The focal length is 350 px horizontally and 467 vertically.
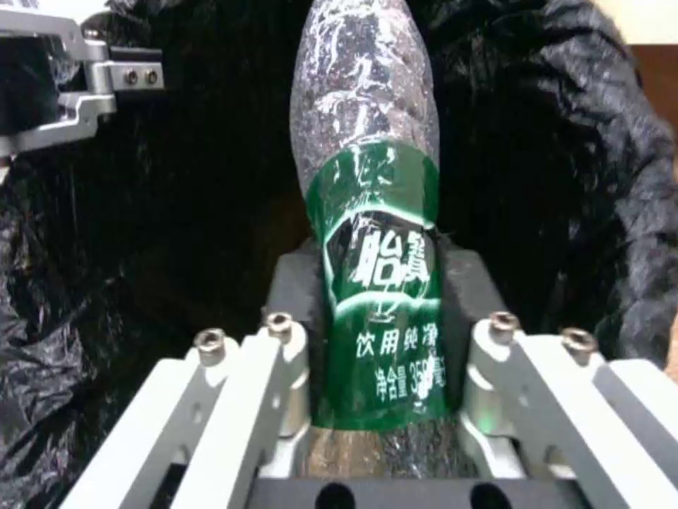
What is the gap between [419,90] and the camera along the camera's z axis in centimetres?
12.2

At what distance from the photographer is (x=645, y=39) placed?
2.515ft

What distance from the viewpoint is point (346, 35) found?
121 mm

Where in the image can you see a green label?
(378, 283)

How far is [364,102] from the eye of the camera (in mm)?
113

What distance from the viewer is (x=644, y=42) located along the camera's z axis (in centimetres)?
76.9

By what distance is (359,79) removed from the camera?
116mm

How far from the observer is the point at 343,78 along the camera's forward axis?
0.386 feet
